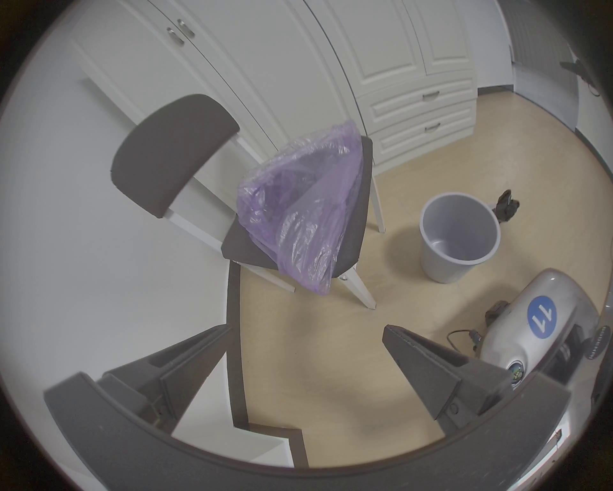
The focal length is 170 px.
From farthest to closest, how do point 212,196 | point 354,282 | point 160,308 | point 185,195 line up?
point 212,196 > point 185,195 > point 160,308 > point 354,282

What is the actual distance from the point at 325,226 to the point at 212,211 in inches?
41.33

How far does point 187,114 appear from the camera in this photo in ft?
1.026

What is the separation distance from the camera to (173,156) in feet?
0.995

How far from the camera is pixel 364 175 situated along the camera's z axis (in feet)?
0.982

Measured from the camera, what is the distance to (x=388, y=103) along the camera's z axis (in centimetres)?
54.1

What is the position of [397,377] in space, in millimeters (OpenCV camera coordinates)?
(297, 425, 407)

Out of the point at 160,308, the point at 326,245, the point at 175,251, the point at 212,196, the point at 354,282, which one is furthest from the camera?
the point at 212,196

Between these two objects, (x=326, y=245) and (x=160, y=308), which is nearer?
(x=326, y=245)

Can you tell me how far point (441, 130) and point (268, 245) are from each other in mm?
1115

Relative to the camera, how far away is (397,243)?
0.634 m

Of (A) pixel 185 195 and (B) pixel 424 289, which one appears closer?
(B) pixel 424 289

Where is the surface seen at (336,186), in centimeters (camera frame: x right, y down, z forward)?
(4.7, -9.3, 24.7)

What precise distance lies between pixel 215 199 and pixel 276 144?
674 mm

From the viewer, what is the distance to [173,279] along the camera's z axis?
1.984 feet

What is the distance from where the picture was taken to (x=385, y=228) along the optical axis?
0.692 meters

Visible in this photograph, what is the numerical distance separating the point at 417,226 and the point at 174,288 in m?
1.084

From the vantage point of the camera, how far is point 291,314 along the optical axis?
2.323ft

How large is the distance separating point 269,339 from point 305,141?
0.790 metres

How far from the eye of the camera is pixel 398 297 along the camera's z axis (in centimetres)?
53.6

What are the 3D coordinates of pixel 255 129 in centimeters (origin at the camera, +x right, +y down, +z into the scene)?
(-21.0, -47.8, 57.7)

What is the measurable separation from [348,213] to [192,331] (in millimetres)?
772

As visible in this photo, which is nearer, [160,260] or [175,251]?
[160,260]
